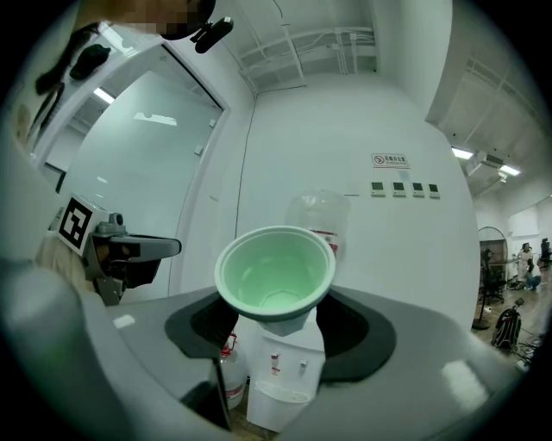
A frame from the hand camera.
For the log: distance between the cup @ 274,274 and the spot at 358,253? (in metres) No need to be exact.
0.69

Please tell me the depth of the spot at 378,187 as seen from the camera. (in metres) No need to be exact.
0.67

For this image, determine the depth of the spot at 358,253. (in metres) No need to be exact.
0.62

